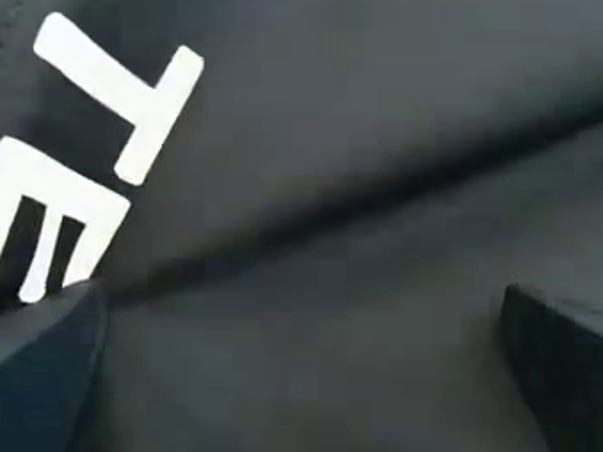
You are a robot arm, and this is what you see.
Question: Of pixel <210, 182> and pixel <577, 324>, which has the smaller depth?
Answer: Pixel <577, 324> is closer to the camera.

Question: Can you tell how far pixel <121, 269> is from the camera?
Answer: Roughly 10.7 centimetres from the viewpoint.

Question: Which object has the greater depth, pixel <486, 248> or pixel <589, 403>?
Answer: Probably pixel <486, 248>.

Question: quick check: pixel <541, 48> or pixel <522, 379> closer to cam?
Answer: The closer one is pixel <522, 379>.

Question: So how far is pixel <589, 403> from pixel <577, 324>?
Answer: Straight line: 1.1 centimetres.

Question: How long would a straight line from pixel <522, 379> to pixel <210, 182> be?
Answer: Just about 6.5 centimetres.

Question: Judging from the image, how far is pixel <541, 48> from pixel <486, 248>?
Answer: approx 4.3 centimetres

